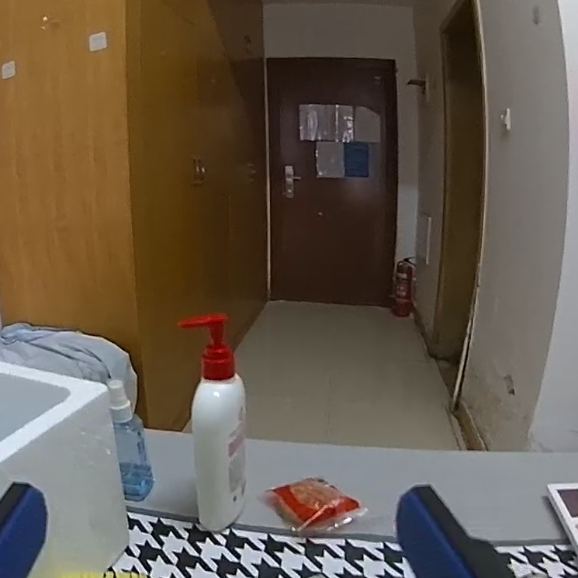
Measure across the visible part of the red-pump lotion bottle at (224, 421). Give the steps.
True size ≈ 4.9 cm
Endpoints: (189, 425), (245, 419)
Size in pixels = √((245 - 189)² + (425 - 419)²) = 56 px
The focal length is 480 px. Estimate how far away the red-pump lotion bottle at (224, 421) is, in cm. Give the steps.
Depth = focal length × true size / size in pixels = 480 × 4.9 / 56 = 42.0 cm
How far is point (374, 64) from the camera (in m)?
3.09
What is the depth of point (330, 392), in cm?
240.1
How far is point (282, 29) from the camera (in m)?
3.15
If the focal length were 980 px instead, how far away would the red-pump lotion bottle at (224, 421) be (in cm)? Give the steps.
Depth = focal length × true size / size in pixels = 980 × 4.9 / 56 = 85.8 cm
